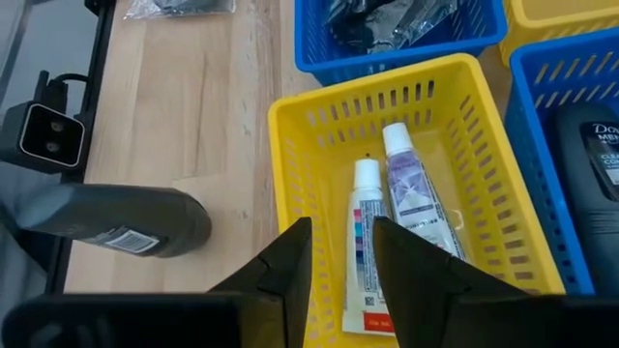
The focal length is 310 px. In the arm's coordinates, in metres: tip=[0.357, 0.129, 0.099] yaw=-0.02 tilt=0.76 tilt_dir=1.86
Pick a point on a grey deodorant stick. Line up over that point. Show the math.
Grey deodorant stick: pixel (115, 222)
Going straight down, the gripper lands at: (367, 251)
Gap right in the picture ~ -0.110 m
Gap up in the picture ~ 0.009 m
Picture right, in the arm's axes = (cos(yaw), sin(yaw)) = (cos(-0.02), sin(-0.02)) = (1.000, -0.020)
Picture up, in the arm's axes = (-sin(yaw), cos(yaw)) = (0.020, 1.000)
Move = gap right * picture right + gap up * picture up = -0.110 * (1.000, -0.020) + 0.009 * (0.020, 1.000) = (-0.110, 0.011) m
Target = tip + move = (0.357, 0.129) + (-0.110, 0.011) = (0.247, 0.140) m
Distance to move = sqrt((-0.110)**2 + 0.011**2) = 0.111 m
Lined up to begin with (within 0.02 m)? 0.111 >= 0.02, so no
